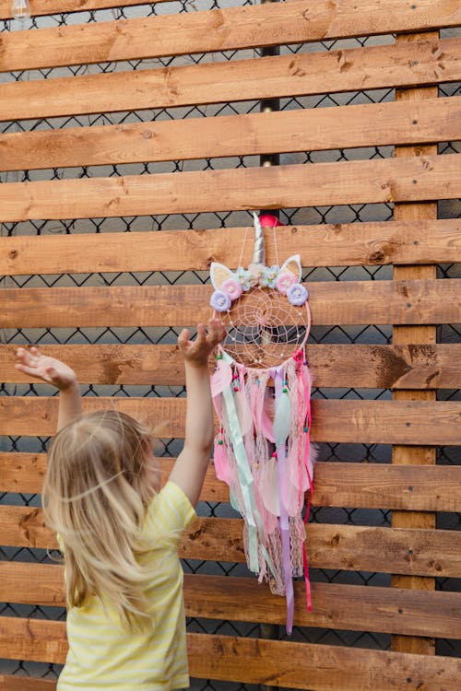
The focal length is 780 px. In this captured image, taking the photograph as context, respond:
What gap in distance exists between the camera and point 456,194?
8.81ft

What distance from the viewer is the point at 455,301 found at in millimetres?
2670

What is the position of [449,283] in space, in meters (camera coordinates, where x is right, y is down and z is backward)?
(0.75, -0.21, -2.68)

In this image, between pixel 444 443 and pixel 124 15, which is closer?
pixel 444 443

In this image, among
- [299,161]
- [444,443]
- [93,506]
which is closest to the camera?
[93,506]

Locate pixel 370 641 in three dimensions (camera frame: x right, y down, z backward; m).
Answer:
(0.58, 1.23, -3.21)

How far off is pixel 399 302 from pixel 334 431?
1.67 feet

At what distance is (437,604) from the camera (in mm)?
2666

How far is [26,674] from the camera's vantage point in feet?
11.7

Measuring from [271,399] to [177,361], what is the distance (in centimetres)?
40

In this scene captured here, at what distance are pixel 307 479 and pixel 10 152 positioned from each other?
69.1 inches

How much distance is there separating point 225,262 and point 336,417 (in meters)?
0.70

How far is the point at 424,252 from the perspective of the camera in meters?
2.70

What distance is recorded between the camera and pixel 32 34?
3.14 metres

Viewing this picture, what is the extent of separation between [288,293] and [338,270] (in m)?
0.60

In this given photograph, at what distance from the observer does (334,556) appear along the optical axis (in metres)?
2.76

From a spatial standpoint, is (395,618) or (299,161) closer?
(395,618)

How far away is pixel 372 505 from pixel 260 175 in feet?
4.11

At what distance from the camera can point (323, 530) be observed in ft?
9.09

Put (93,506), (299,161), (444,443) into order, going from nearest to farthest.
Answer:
(93,506) < (444,443) < (299,161)

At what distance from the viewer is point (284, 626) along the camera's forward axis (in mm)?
2922

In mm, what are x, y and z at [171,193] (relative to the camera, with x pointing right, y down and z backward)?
(-222, -578, -2943)

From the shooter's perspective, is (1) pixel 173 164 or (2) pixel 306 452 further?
(1) pixel 173 164
